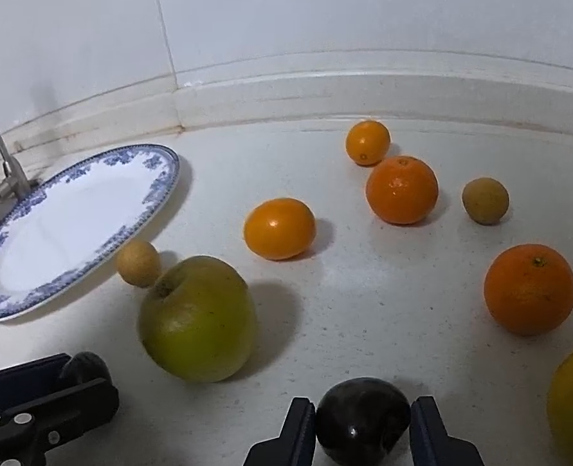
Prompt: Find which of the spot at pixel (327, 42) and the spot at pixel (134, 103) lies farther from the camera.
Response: the spot at pixel (134, 103)

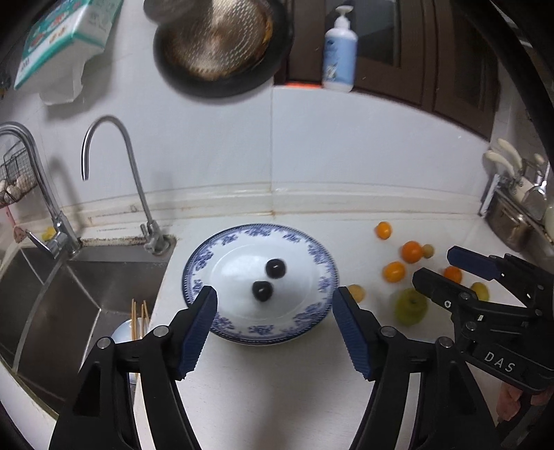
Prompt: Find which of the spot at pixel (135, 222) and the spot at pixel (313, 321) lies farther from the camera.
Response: the spot at pixel (135, 222)

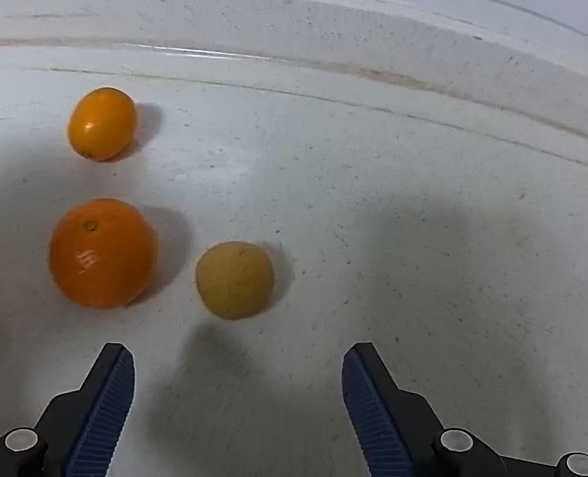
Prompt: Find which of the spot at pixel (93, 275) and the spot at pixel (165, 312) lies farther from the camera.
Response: the spot at pixel (165, 312)

